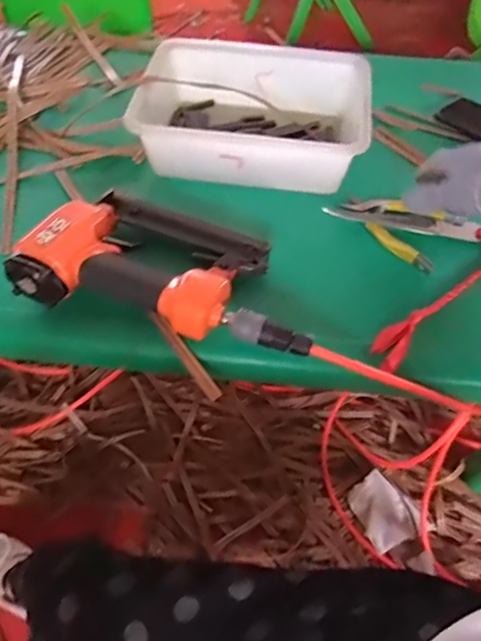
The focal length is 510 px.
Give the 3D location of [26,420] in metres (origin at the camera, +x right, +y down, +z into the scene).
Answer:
(-0.429, 0.200, 1.016)

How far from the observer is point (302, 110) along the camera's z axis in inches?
28.55

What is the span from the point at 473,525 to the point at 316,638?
24.12 inches

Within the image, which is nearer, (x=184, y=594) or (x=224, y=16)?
(x=184, y=594)

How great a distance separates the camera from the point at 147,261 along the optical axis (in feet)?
1.72

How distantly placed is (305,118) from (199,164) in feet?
0.63

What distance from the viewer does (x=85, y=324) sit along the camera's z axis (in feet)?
1.69

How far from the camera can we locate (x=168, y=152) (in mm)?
597

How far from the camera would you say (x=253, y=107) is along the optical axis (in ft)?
2.34

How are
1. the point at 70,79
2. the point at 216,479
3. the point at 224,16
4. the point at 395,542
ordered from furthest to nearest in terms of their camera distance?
the point at 224,16 > the point at 216,479 > the point at 395,542 > the point at 70,79

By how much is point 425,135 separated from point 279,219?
24.8 cm

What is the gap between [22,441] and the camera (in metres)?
0.98

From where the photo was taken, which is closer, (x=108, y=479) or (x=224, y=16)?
(x=108, y=479)

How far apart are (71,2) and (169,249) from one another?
2.384 feet

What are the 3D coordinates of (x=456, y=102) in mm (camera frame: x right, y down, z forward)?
(320, -324, 751)

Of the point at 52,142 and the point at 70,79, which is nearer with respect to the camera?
the point at 52,142

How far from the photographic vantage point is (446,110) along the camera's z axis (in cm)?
73.4

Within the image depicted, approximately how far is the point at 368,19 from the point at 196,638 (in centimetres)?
271.0

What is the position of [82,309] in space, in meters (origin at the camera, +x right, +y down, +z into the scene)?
(-0.159, -0.011, 0.509)

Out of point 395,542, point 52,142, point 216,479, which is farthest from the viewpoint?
point 216,479

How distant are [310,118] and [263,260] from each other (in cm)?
29.0

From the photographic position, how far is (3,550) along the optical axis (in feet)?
2.60

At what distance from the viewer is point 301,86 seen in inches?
27.74
